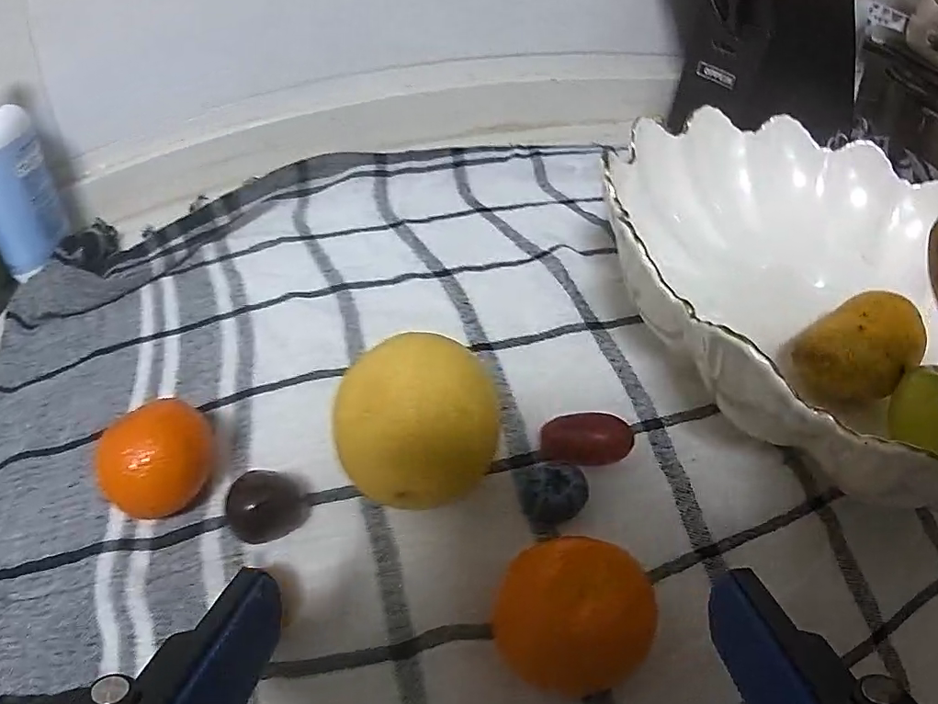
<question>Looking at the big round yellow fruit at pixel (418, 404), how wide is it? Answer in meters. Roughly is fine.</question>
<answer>That'd be about 0.05 m.</answer>
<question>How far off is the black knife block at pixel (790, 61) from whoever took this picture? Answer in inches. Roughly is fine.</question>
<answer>The black knife block at pixel (790, 61) sits about 13 in away.</answer>
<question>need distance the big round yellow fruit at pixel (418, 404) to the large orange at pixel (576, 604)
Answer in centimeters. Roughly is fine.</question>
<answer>roughly 7 cm</answer>
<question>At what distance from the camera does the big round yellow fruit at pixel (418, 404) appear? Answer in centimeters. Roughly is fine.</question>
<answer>Approximately 17 cm.</answer>
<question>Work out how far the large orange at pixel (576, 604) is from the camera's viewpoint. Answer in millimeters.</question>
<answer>The camera is 139 mm from the large orange at pixel (576, 604).</answer>
